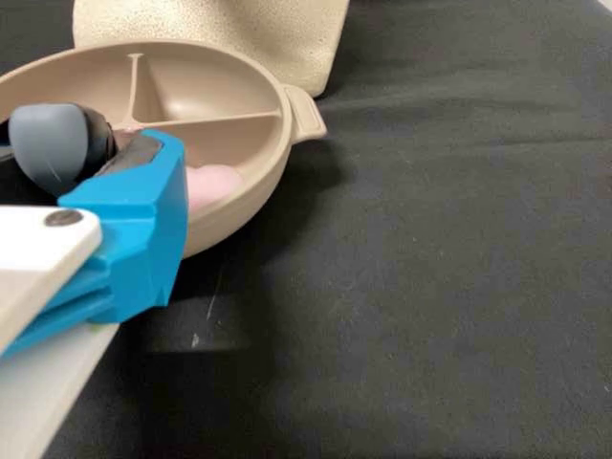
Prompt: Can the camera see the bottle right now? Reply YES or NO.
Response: NO

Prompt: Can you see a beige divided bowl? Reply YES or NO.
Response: YES

